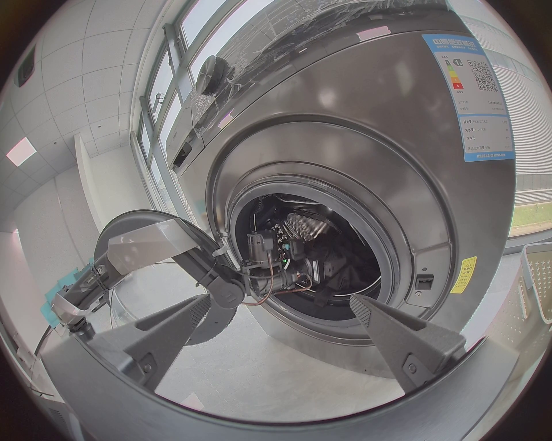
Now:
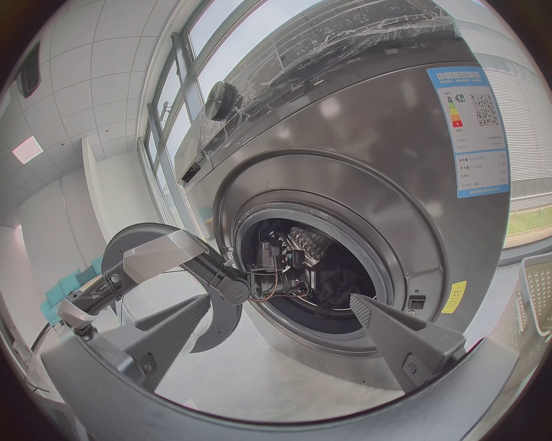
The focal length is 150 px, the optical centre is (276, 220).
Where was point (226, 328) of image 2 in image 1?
[223, 318]
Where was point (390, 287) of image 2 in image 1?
[396, 265]
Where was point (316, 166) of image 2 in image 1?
[313, 131]
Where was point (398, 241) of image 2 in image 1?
[405, 211]
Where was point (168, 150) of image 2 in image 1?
[161, 142]
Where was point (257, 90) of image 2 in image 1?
[249, 58]
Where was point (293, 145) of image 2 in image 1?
[289, 111]
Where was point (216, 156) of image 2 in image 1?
[208, 132]
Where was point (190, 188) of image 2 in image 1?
[182, 172]
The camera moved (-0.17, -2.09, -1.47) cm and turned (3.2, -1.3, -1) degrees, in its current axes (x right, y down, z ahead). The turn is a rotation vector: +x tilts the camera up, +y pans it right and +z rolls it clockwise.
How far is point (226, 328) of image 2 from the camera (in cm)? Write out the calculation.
Same point in image 1: (223, 318)
Lens distortion: too large to triangulate
Depth by eye ≈ 37.4 cm
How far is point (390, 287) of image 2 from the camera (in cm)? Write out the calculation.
Same point in image 1: (396, 265)
Lens distortion: too large to triangulate
Depth by eye ≈ 14.9 cm
